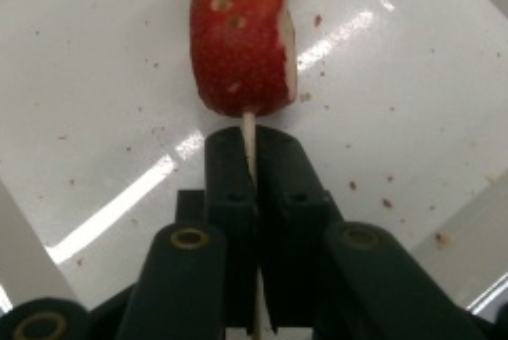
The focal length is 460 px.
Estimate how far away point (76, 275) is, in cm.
11.0
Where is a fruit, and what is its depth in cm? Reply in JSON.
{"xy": [241, 28], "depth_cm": 8.5}
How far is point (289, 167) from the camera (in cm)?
8.4
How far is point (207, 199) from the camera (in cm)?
7.8
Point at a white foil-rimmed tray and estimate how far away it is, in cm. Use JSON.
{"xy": [464, 119], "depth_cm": 11.8}
